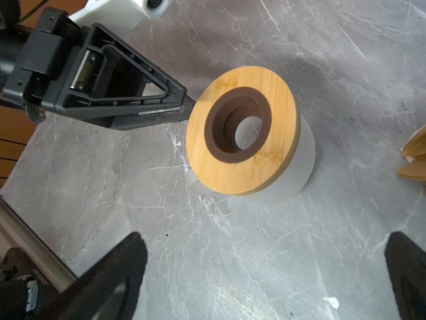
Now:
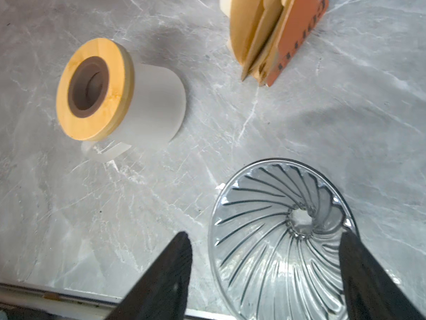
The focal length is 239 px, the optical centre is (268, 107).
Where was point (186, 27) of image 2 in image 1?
[331, 72]
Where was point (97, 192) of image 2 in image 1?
[169, 210]
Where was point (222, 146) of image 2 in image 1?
[345, 246]
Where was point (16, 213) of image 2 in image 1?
[82, 183]
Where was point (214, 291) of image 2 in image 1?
out of view
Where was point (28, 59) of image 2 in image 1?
[143, 32]
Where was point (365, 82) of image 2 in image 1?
out of view
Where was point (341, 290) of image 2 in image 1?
out of view
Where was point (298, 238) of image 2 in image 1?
out of view
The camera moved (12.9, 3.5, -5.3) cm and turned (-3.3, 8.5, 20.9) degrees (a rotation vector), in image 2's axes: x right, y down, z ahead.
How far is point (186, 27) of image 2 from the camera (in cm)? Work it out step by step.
Same point in image 1: (331, 72)
Lens distortion: small, but non-square pixels can throw off triangulation
Estimated depth ≈ 34.3 cm
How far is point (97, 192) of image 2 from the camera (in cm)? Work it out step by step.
Same point in image 1: (169, 210)
Lens distortion: small, but non-square pixels can throw off triangulation
Estimated depth ≈ 34.8 cm
